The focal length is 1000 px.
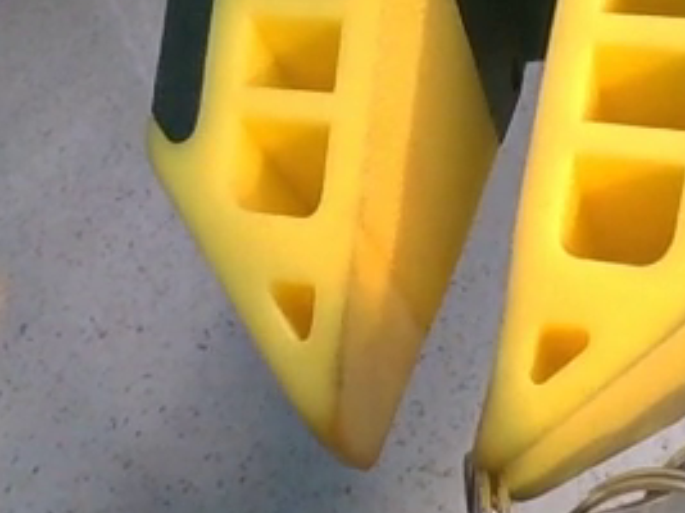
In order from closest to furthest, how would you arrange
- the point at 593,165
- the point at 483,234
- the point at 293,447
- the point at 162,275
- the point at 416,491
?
the point at 593,165 < the point at 416,491 < the point at 293,447 < the point at 483,234 < the point at 162,275

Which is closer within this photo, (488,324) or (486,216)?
(488,324)

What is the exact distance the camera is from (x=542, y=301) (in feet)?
0.303

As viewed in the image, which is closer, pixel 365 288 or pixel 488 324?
pixel 365 288

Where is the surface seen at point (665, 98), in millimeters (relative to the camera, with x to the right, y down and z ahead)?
(31, -15, 94)

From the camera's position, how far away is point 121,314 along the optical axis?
0.476m

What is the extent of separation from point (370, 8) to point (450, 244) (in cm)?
3.9

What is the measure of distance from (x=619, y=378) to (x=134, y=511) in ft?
1.059

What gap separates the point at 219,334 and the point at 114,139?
20.1 centimetres

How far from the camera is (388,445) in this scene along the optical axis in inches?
14.79

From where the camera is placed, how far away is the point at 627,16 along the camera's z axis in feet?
0.300

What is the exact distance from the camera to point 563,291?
91 millimetres

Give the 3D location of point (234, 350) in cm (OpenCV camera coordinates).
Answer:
(-4.4, 4.0, 43.7)

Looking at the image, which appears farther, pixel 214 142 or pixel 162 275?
pixel 162 275

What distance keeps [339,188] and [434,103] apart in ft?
0.079

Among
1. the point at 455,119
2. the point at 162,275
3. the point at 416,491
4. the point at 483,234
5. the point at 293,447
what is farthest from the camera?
the point at 162,275

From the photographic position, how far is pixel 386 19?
10.4 cm

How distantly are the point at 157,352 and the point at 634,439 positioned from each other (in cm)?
36.8

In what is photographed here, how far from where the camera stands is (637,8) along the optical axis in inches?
3.91

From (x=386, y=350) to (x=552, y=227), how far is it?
1.08 inches

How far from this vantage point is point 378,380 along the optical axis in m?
0.111

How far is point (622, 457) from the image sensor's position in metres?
0.341

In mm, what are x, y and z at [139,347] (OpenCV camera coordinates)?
(-87, 40, 455)
